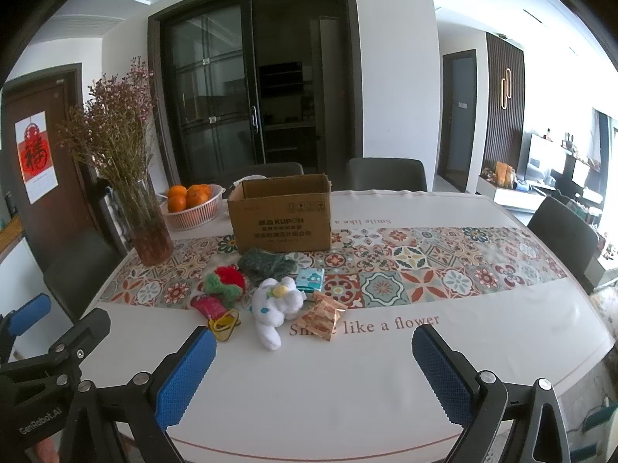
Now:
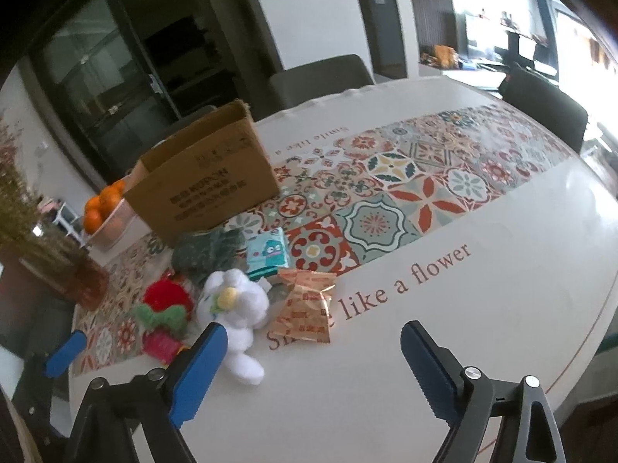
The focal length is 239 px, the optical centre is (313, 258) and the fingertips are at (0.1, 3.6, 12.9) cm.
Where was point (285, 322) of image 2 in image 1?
[307, 320]
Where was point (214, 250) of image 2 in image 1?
[275, 266]
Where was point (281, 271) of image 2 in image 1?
[316, 292]
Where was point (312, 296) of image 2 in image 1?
[330, 309]
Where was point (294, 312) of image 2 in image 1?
[316, 315]
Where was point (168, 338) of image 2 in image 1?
[219, 303]
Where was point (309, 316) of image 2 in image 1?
[323, 320]
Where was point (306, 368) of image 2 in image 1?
[309, 351]
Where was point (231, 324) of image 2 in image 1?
[276, 306]
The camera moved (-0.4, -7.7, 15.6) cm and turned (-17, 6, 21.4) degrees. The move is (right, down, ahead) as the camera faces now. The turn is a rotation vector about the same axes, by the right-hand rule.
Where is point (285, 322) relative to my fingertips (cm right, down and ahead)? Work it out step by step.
Same point in image 1: (307, 320)
Lens distortion: small
With the camera's turn undone = (307, 320) rotated by (17, -6, -21.4) degrees = (292, 252)
Disparity in y = 252 - 322 = -70 px
Pixels from centre = 252 - 258 = -6 px
Depth = (focal length * move down - pixels from centre * move ahead) / disparity = (239 * (-7.7) - (-6) * 15.6) / (-70) = (-1840.3 - (-93.6)) / (-70) = -1746.7 / (-70) = 25.0 cm
Right of the camera: about -3.0 cm
Down from the camera: about 7.0 cm
From the fingertips = (right, down, depth) - fingertips = (-3.0, 7.0, 25.0) - (0.1, 3.6, 12.9) = (-3.1, 3.4, 12.1) cm
Would the fingertips close on that exact spot? no
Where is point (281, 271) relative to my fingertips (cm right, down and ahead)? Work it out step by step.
Same point in image 1: (316, 292)
Lens distortion: small
With the camera's turn undone = (316, 292) rotated by (17, -6, -21.4) degrees = (290, 223)
Disparity in y = 223 - 271 = -48 px
Pixels from centre = 223 - 258 = -35 px
Depth = (focal length * move down - pixels from centre * move ahead) / disparity = (239 * (-7.7) - (-35) * 15.6) / (-48) = (-1840.3 - (-546)) / (-48) = -1294.3 / (-48) = 27.0 cm
Right of the camera: about -3.5 cm
Down from the camera: about 1.6 cm
From the fingertips = (right, down, depth) - fingertips = (-3.5, 1.6, 27.0) - (0.1, 3.6, 12.9) = (-3.6, -2.0, 14.1) cm
Would the fingertips close on that exact spot? no
